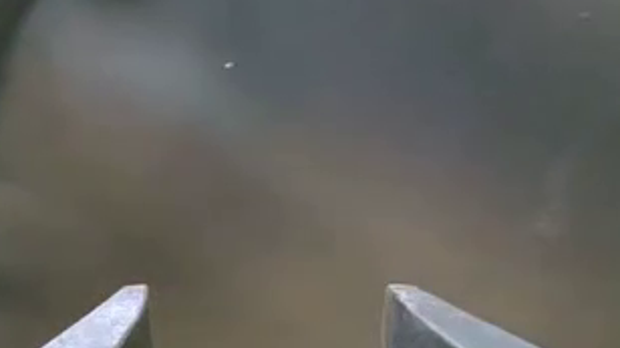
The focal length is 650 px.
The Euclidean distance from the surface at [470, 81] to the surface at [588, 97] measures 5.6 cm.
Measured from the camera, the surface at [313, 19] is 40.5 cm away.
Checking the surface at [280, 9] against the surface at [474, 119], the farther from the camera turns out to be the surface at [280, 9].
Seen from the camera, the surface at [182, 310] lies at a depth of 38.4 cm.
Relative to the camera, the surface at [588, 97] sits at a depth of 32.2 cm.
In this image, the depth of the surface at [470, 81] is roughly 35.0 cm.
